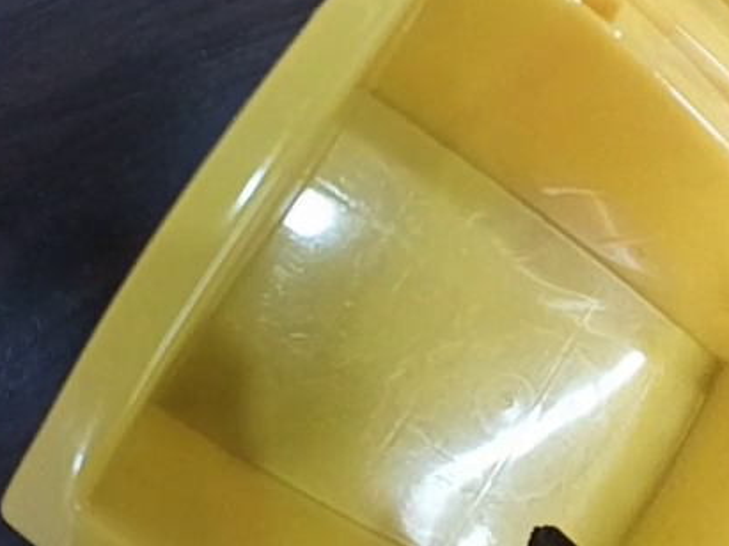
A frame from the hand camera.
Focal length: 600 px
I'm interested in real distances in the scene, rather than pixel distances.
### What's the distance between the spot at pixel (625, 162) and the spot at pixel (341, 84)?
2.8 inches.

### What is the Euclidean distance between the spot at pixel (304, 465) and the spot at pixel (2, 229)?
4.0 inches.

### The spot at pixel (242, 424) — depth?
5.7 inches.

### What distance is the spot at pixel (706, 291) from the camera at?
5.6 inches.

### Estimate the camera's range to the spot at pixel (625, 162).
4.6 inches.

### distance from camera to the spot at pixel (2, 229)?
5.5 inches.

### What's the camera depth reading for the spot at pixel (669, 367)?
6.6 inches.

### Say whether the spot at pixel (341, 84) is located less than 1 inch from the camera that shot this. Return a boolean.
False

